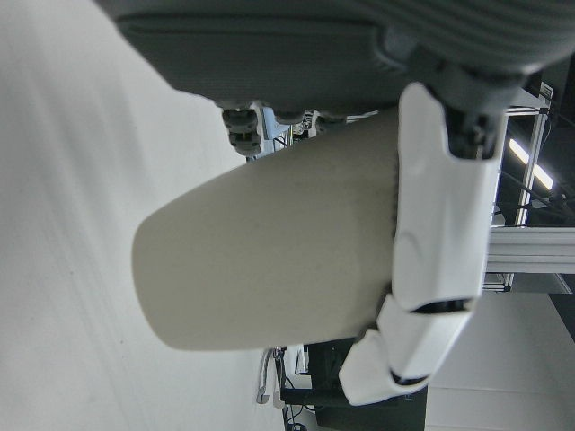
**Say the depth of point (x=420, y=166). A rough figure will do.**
It's about 8 cm away.

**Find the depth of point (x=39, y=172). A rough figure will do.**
It's 23 cm away.

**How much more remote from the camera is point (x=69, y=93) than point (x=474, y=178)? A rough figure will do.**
The gap is 18 cm.

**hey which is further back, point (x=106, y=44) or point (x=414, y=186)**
Point (x=106, y=44) sits farther back.

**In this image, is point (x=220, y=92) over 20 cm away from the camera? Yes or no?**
no

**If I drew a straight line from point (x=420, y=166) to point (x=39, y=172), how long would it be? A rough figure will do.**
That's roughly 22 cm.

